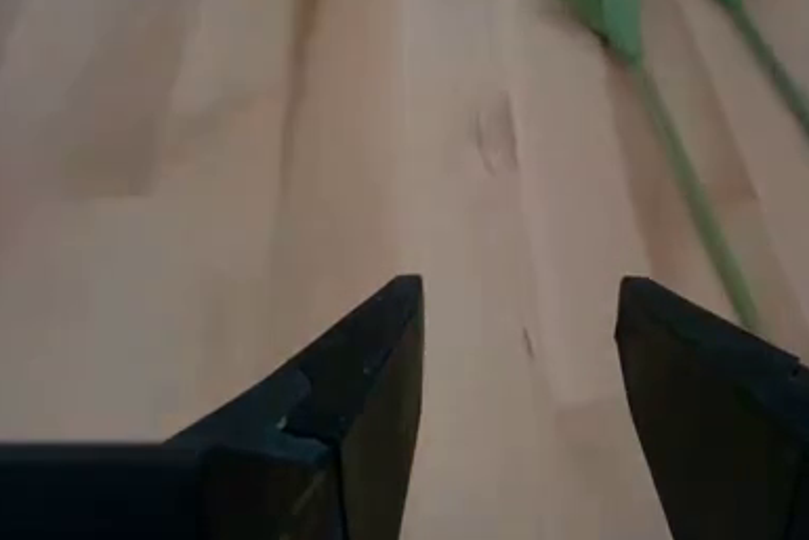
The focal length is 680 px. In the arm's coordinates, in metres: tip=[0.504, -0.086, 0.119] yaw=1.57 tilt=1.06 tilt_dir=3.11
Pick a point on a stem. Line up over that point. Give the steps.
Stem: at (793, 95)
Where the gripper would land: (480, 512)
Gap right in the image ≈ 0.136 m
Gap up in the image ≈ 0.169 m
Image right, in the arm's axes = (cos(yaw), sin(yaw)) = (cos(1.57), sin(1.57)) = (0.001, 1.000)
Image up, in the arm's axes = (-sin(yaw), cos(yaw)) = (-1.000, 0.001)
Move = gap right × image right + gap up × image up = 0.136 × (0.001, 1.000) + 0.169 × (-1.000, 0.001) = (-0.169, 0.136) m
Target = tip + move = (0.504, -0.086) + (-0.169, 0.136) = (0.335, 0.050) m
Distance to move = √((-0.169)² + 0.136²) = 0.217 m
Lined up before moving (within 0.02 m)? 0.217 ≥ 0.02, so no
